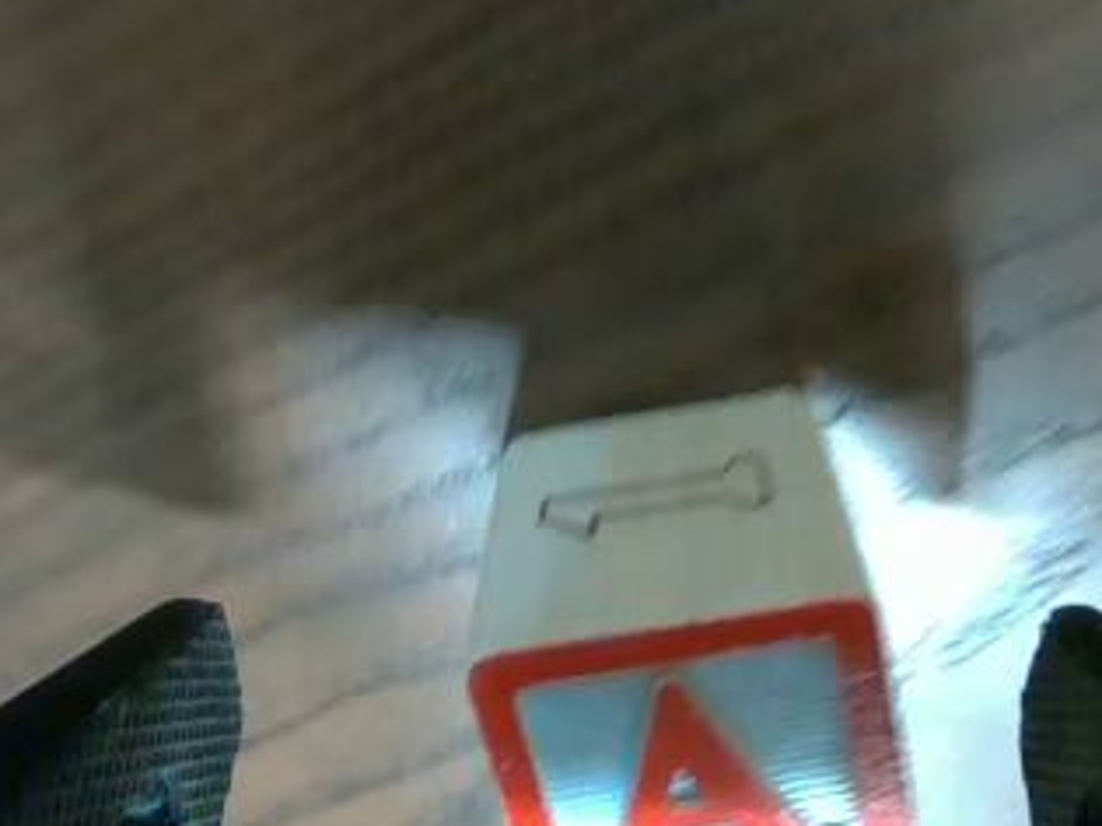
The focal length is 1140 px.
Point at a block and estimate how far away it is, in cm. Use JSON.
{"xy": [676, 649], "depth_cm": 7.9}
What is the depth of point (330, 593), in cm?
11.3
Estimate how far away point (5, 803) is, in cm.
6.4
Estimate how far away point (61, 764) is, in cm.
6.9
